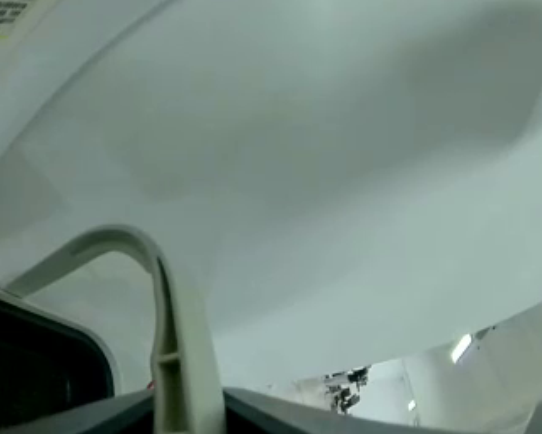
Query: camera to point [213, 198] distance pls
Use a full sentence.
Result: As far as I can tell, point [213, 198] is 306 millimeters from the camera.
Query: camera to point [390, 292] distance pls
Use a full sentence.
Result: As far as I can tell, point [390, 292] is 490 millimeters from the camera.
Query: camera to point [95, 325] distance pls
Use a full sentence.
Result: As far as I can tell, point [95, 325] is 448 millimeters from the camera.
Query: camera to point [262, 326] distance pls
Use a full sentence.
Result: As far as I can tell, point [262, 326] is 505 millimeters from the camera.
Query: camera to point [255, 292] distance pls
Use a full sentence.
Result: As far as I can tell, point [255, 292] is 429 millimeters from the camera.
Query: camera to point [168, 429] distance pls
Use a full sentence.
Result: As far as I can tell, point [168, 429] is 66 millimeters from the camera.
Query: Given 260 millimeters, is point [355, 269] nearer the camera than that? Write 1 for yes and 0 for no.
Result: 0
